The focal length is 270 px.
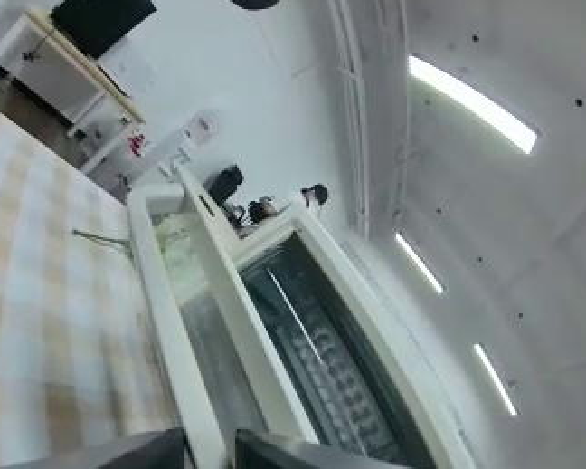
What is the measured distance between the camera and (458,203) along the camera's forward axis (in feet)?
14.090

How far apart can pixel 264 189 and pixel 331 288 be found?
399.3 centimetres

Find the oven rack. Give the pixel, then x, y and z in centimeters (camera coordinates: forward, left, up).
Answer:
(348, 372), at (30.0, -7.1, -15.5)

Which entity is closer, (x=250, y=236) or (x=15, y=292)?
(x=15, y=292)

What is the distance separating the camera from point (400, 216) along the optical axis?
226.33 inches

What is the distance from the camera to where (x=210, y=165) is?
11.224 feet

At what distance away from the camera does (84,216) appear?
0.348 metres

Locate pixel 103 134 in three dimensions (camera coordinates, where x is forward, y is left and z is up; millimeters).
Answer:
(2230, 1712, 1058)

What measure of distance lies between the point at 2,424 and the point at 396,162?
5277mm

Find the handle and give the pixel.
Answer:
(176, 305)

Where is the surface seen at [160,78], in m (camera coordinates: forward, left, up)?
(2.421, 1.186, 1.600)

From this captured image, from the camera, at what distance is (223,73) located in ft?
9.127

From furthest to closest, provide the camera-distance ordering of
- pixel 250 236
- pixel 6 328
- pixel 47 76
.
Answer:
pixel 47 76, pixel 250 236, pixel 6 328

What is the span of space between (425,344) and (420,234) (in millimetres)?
2094

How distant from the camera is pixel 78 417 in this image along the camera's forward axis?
14.7 cm

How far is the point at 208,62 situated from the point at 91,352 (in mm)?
3121

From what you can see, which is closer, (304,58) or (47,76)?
(47,76)

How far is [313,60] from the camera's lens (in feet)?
10.790

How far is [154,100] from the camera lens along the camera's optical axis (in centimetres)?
251.7
